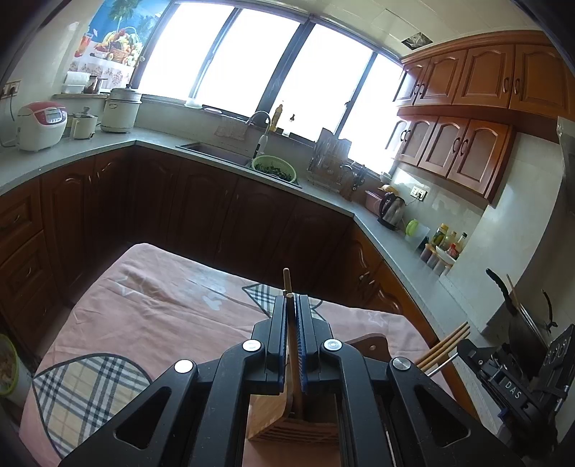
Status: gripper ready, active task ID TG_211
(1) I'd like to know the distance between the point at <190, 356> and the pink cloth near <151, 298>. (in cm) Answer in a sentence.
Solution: It comes to 12 centimetres.
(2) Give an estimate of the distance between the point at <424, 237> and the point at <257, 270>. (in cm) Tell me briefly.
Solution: 111 centimetres
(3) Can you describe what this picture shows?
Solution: A kitchen with dark wooden cabinets, a long counter under slanted windows, and a cloth-covered table holding a wooden container with sticks, with black gripper fingers in the foreground.
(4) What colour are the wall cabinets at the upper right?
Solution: Brown
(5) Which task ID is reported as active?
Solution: TG_211
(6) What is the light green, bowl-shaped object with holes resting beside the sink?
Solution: A colander or basket
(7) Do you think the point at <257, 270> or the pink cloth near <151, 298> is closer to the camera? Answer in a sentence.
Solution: The pink cloth near <151, 298> is closer.
